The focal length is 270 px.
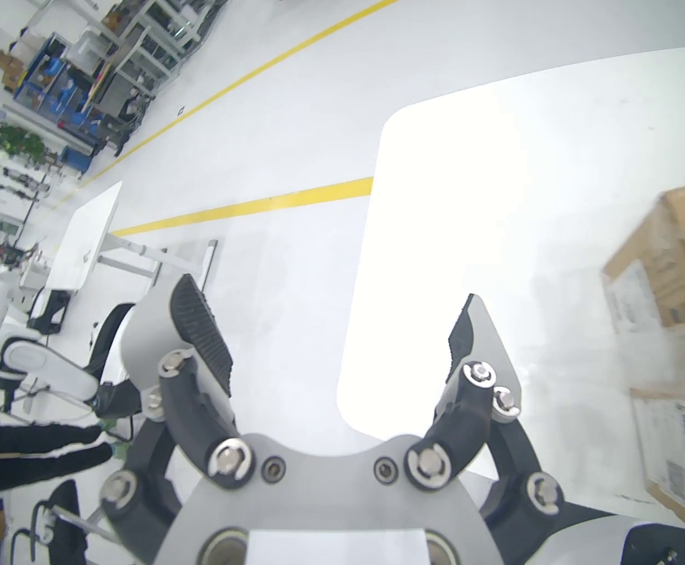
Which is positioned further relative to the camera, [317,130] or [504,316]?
[317,130]

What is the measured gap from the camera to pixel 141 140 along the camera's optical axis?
340.3 cm

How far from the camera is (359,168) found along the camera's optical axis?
52.71 inches

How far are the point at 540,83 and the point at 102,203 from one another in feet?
6.309

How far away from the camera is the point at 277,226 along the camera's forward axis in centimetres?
151.4

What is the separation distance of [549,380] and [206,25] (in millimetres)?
5381

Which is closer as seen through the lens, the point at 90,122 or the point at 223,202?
the point at 223,202

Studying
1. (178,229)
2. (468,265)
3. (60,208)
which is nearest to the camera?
(468,265)

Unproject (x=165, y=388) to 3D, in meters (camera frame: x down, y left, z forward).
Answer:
(0.031, 0.052, 0.073)

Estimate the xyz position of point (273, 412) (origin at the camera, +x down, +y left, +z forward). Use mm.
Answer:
(594, 314, 1174)

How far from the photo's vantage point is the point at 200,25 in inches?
130.22

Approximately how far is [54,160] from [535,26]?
6.770m

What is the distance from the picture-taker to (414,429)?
35.1 centimetres

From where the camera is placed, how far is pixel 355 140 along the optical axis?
141.0 centimetres

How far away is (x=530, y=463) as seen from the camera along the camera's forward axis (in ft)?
0.234

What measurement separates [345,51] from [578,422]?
222.5 centimetres

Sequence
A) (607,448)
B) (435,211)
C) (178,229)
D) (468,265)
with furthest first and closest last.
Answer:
(178,229) → (435,211) → (468,265) → (607,448)

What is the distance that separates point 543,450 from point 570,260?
0.737 ft

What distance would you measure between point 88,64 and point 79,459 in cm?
506.8

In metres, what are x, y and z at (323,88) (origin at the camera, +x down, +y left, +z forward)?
(-1.277, 0.126, 1.691)

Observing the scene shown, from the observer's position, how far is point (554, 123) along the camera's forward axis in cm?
37.2

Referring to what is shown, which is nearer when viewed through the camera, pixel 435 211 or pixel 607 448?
pixel 607 448

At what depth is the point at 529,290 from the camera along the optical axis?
336 mm
